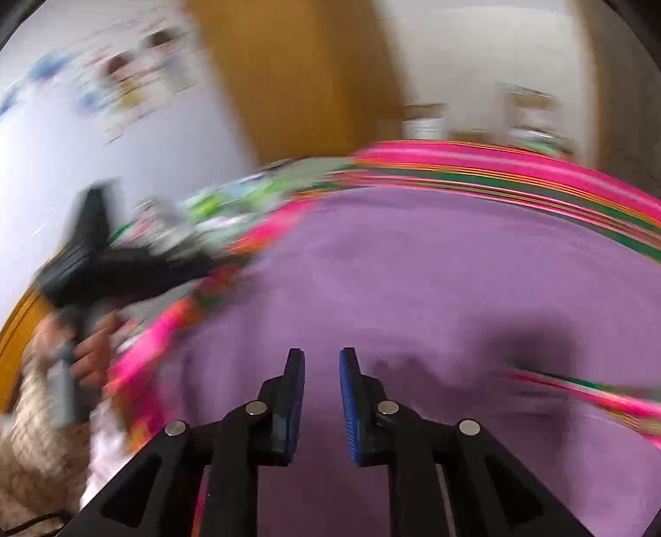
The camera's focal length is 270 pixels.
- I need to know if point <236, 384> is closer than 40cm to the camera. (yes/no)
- Yes
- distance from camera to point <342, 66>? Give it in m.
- 0.80m
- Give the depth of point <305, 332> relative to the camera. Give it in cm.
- 22cm
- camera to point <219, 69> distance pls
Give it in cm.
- 108cm
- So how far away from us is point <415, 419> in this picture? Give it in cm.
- 7cm
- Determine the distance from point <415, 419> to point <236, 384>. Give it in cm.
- 18cm
